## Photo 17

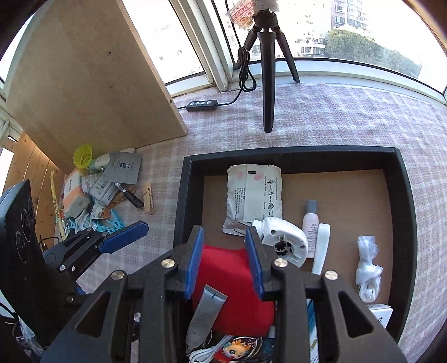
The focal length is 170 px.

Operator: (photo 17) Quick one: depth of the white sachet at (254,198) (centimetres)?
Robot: 19.9 cm
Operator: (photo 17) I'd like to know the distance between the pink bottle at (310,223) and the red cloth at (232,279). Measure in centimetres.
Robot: 10.4 cm
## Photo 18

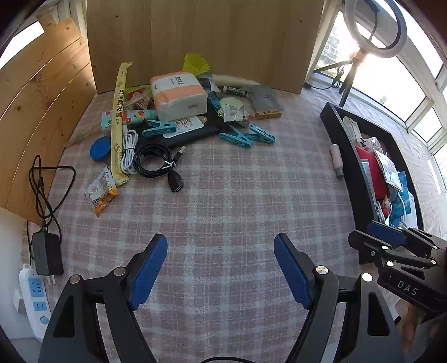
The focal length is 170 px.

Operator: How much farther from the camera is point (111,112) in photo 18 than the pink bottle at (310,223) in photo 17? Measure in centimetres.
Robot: 5.0 cm
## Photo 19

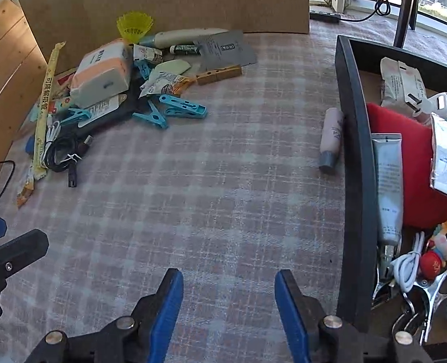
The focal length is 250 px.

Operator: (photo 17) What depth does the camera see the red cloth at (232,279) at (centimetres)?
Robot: 15.2 cm
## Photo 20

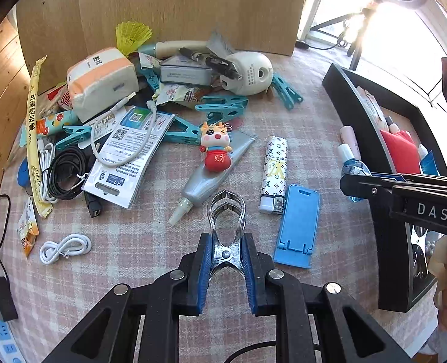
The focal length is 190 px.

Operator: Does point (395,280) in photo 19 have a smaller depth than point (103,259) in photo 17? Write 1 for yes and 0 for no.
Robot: 1
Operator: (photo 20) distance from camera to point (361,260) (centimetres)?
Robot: 14.3 cm
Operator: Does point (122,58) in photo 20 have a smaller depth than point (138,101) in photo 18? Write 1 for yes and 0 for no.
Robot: 1
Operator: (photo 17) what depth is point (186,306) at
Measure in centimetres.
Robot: 16.3 cm
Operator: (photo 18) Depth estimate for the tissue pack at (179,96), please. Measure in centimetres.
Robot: 22.5 cm
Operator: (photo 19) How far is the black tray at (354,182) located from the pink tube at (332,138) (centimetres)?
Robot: 5.0 cm
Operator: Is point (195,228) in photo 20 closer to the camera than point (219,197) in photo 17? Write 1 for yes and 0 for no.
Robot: 1
